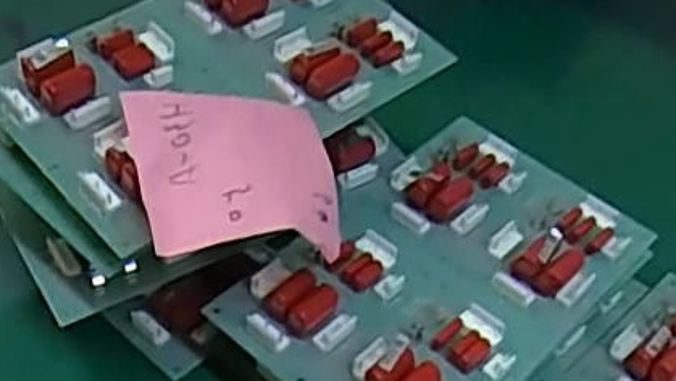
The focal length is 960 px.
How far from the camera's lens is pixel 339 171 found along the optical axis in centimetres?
47.7

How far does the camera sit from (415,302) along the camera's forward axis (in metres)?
0.417

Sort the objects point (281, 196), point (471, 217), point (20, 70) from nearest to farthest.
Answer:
point (281, 196), point (20, 70), point (471, 217)

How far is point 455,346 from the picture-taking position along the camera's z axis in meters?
0.402

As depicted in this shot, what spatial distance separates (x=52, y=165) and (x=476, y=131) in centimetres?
22.5

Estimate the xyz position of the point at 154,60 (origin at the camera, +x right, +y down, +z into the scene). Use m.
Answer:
(-0.084, -0.059, 0.436)

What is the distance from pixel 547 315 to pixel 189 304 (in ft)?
0.541

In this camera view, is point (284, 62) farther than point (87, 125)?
Yes

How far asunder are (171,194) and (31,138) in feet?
0.266

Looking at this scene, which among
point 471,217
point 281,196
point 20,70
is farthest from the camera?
point 471,217

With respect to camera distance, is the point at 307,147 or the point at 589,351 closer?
the point at 307,147

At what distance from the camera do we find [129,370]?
432 mm

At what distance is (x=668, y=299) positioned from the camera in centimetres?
49.7

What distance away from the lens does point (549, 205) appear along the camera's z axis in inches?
18.80

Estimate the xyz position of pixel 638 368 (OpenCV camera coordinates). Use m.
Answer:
(0.141, 0.084, 0.457)

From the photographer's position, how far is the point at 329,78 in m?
0.426

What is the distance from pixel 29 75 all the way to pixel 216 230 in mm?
131

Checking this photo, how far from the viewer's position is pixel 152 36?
0.436m

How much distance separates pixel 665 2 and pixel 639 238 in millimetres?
327

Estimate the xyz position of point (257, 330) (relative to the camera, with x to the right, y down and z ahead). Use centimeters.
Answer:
(-3.4, 5.8, 39.6)

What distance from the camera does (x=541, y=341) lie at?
0.416 metres

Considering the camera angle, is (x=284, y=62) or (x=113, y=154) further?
(x=284, y=62)

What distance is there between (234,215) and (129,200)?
51mm
